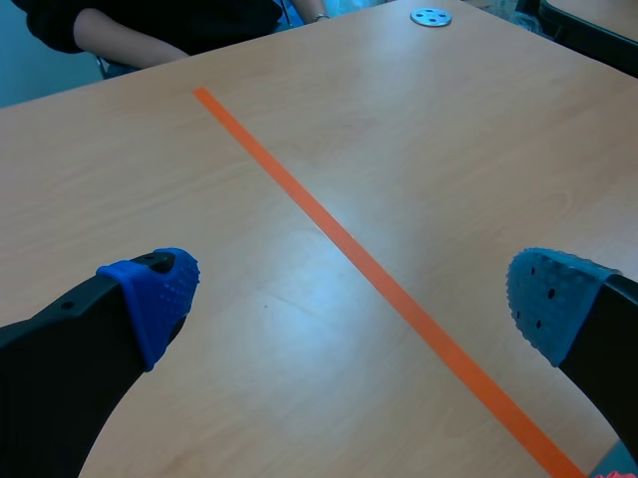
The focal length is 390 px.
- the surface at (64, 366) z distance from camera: 7.0 cm
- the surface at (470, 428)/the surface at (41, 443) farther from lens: the surface at (470, 428)
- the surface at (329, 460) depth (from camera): 26.9 cm
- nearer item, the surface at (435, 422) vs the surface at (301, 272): the surface at (435, 422)
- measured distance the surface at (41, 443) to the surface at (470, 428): 28.6 cm
